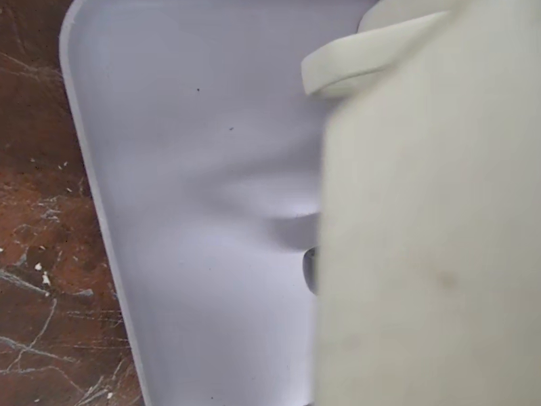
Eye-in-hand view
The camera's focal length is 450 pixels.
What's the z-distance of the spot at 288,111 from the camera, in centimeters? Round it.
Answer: roughly 24 cm
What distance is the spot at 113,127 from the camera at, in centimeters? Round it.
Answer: roughly 22 cm
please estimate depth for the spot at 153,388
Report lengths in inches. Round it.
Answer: roughly 8 in
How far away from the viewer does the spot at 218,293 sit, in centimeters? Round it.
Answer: roughly 23 cm
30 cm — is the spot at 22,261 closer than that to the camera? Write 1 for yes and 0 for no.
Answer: 1
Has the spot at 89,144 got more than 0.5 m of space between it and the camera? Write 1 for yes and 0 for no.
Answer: 0
